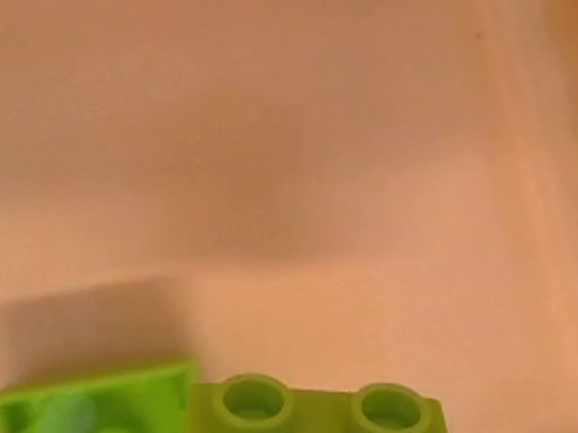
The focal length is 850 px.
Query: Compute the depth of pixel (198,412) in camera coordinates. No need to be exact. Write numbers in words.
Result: ninety-three millimetres
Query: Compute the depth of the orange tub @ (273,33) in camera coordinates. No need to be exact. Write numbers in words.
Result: one hundred forty-one millimetres
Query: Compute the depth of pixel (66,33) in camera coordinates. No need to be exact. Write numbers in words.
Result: one hundred thirty-nine millimetres
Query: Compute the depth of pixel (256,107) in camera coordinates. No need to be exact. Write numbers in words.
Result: one hundred forty-two millimetres
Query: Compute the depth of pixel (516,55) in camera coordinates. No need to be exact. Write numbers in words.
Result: one hundred forty-three millimetres
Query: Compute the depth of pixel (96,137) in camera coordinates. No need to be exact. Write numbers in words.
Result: one hundred forty-one millimetres
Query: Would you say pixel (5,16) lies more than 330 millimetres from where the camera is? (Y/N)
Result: N
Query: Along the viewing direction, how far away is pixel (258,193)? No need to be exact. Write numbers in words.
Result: one hundred forty-three millimetres
